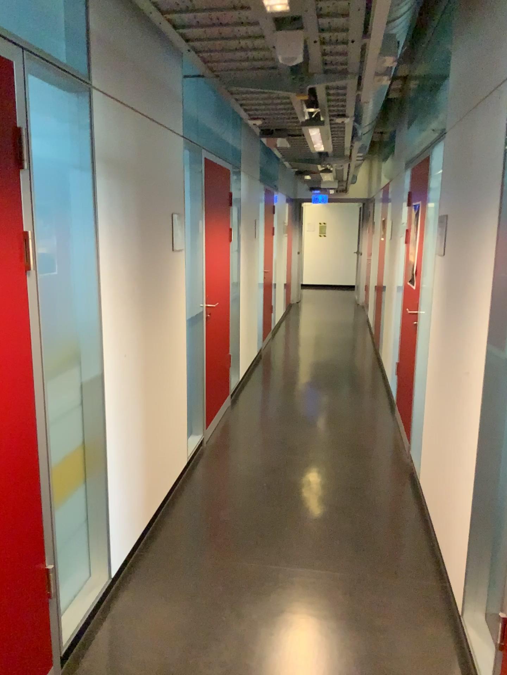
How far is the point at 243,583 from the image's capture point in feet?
8.54

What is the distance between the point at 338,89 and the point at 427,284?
132cm

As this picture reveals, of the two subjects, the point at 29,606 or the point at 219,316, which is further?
the point at 219,316

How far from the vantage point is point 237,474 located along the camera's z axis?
375cm

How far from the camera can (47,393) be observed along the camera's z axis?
6.82 ft

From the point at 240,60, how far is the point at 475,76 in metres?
0.95

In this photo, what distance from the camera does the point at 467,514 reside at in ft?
7.14

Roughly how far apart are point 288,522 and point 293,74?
2320 mm

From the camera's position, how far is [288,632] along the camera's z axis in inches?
90.1

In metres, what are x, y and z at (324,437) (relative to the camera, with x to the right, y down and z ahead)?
(0.56, 0.84, 4.37)

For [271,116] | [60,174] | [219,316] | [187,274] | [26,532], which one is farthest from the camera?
[219,316]

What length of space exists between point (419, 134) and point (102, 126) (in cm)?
234

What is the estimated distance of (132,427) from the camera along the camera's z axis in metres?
2.73

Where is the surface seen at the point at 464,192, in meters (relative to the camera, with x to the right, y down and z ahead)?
(0.91, -0.59, 2.41)

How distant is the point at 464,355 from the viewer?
90.7 inches

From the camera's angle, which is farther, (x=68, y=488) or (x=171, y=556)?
(x=171, y=556)

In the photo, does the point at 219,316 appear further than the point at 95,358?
Yes

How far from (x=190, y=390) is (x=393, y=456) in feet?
5.08

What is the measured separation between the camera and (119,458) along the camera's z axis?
2.61 metres

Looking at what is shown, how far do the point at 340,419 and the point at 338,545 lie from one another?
6.33ft

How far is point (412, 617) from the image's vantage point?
7.82 ft

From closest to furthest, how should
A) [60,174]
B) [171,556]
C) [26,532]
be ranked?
[26,532] < [60,174] < [171,556]

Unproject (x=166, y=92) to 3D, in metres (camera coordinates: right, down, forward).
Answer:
(-0.45, -1.24, 2.91)
